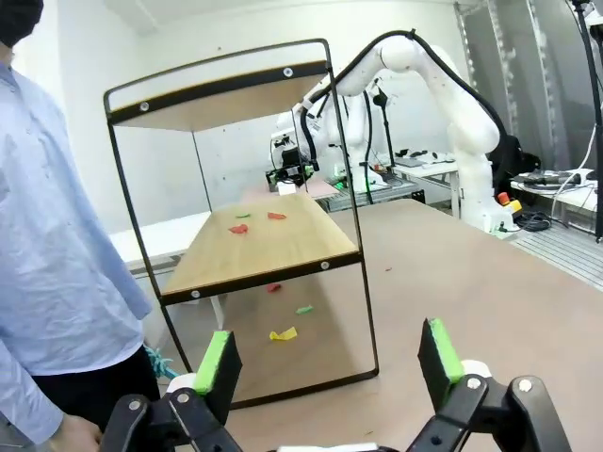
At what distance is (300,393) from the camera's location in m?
0.360

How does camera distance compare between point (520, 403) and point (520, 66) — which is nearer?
point (520, 403)

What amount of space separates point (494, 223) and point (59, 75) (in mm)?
2144

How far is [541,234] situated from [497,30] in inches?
148.96

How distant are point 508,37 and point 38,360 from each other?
469.1cm

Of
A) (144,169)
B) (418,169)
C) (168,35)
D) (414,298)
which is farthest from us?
(168,35)

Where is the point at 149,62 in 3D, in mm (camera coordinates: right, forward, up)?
(-1660, 3148, 1830)

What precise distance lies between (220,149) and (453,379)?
3572 millimetres

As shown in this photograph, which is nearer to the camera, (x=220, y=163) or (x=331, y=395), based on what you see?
(x=331, y=395)

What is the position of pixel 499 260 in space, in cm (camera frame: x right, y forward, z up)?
(37.6, 57.6, -5.6)

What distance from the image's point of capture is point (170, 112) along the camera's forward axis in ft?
0.941

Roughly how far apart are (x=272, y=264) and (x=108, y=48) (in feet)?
9.494

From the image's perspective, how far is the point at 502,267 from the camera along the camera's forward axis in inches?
21.51

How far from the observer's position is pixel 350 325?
488 millimetres

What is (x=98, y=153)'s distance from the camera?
6.345 ft

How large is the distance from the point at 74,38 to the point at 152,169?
4.955 feet

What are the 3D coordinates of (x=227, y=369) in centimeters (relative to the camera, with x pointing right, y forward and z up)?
(-2.8, 12.0, -5.2)

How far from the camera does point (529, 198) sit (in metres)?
1.257

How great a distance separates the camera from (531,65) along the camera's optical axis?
9.353 ft

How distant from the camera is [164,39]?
3110 mm

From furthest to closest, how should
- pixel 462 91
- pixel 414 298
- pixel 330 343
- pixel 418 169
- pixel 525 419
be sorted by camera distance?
pixel 418 169
pixel 462 91
pixel 414 298
pixel 330 343
pixel 525 419

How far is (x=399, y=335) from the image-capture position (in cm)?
43.6

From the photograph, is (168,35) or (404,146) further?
(404,146)
